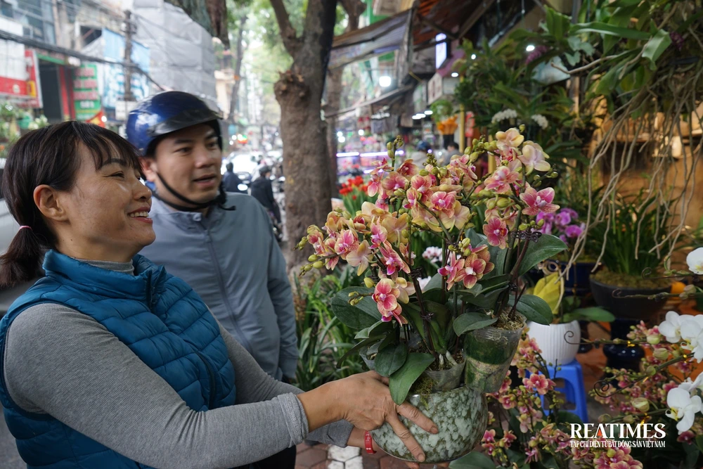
Question: Is the white ceramic pot at (x=557, y=341) in excess of 5 m from the lens?
Answer: No.

Question: So which is further, the gray zip-up jacket at (x=233, y=274) or the potted orchid at (x=458, y=292)?
Answer: The gray zip-up jacket.

Question: quick q: pixel (x=469, y=325) farther from cam than pixel (x=178, y=192)?
Answer: No.

Question: what depth is pixel (x=65, y=394) at
Answer: ~0.95 m.

